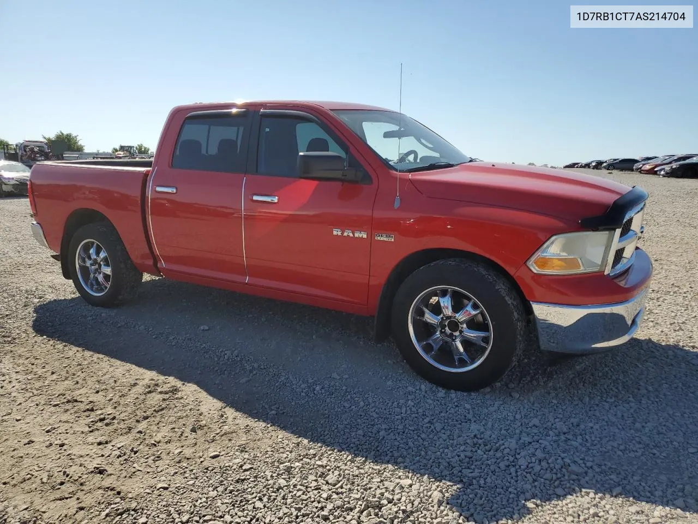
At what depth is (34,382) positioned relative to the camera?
3.73 m

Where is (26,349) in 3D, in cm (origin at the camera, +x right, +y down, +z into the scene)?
(-268, 72, 433)

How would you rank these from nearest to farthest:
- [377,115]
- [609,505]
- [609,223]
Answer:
[609,505], [609,223], [377,115]

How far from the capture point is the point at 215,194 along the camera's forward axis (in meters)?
4.35

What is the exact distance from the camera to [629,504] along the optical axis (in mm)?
2455

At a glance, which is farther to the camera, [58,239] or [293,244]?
[58,239]

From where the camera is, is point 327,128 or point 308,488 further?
point 327,128

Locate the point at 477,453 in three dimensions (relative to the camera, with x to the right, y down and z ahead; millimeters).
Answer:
(706, 1050, 2865)

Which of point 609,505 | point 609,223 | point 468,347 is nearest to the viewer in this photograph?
point 609,505

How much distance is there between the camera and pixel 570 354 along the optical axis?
326 cm

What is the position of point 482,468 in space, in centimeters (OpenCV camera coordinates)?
(70, 108, 273)

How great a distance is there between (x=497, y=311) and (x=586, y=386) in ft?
3.06

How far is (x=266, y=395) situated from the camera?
139 inches

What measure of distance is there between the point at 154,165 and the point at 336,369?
8.41 feet

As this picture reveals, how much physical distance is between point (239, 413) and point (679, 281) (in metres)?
5.30

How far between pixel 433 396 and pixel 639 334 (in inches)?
84.4

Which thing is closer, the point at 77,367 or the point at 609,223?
the point at 609,223

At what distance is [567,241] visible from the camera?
308cm

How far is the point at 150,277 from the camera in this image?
662 centimetres

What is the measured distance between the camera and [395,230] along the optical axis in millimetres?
3568

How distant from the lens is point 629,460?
278 centimetres

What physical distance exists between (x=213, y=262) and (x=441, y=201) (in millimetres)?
2139

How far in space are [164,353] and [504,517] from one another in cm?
290
